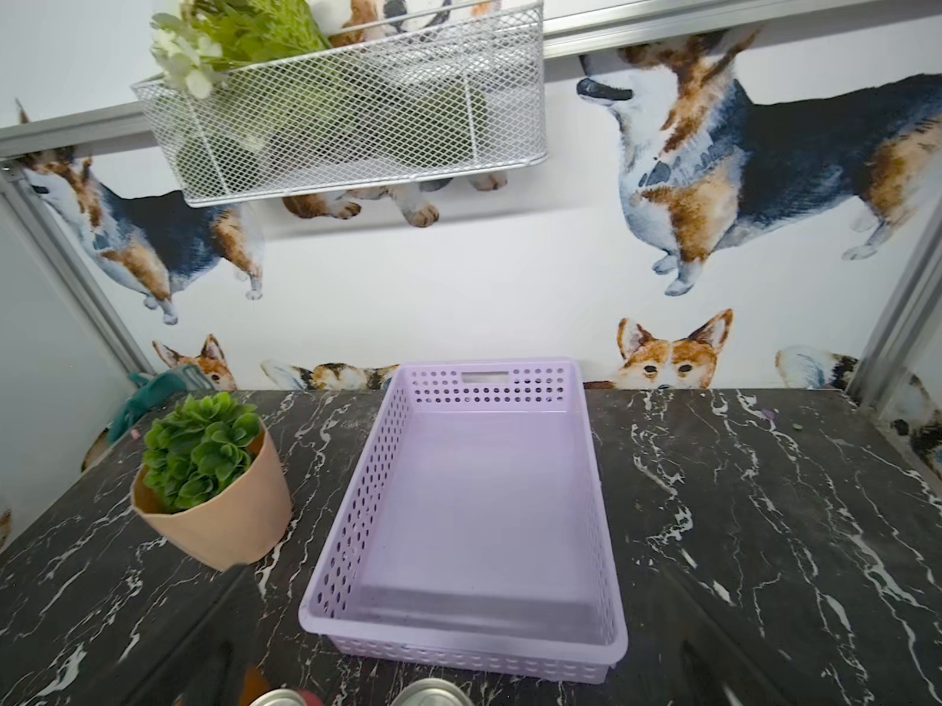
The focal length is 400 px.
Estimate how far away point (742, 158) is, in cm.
44.1
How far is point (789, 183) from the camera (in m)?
0.445
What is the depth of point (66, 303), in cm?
68.6
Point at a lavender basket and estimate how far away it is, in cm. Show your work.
Location: (466, 575)
Edge pixels: (458, 668), (497, 361)
Size in the image = √((497 − 458)² + (668 − 361)²) = 309 px
True size ≈ 33.0 cm
Distance from the camera = focal length × true size ÷ size in the image = 400 × 33.0 ÷ 309 = 42.7 cm
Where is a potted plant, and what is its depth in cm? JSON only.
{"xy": [211, 493], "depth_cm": 40.6}
